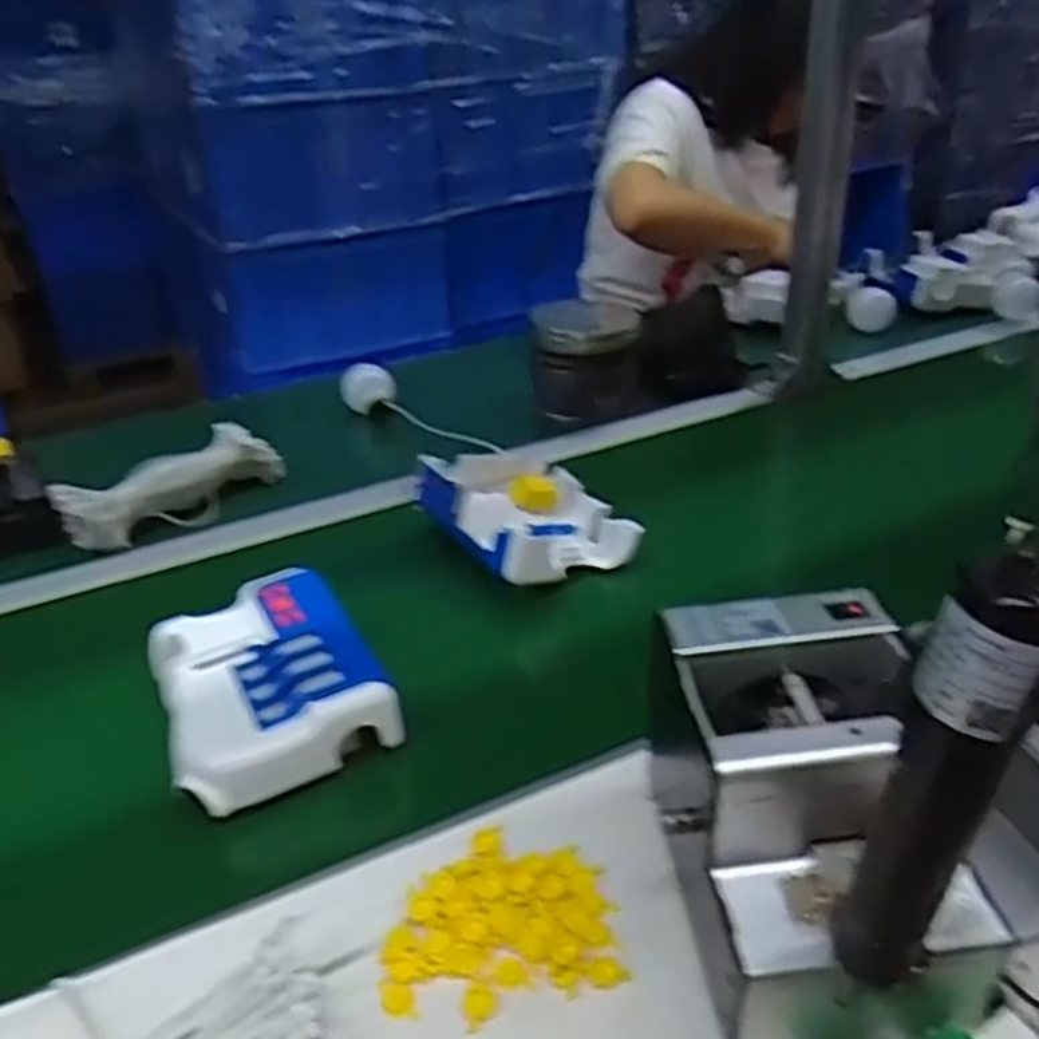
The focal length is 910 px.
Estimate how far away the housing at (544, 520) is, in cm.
84.1
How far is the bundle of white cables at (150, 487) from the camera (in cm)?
92.4
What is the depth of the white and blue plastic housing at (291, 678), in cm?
65.2
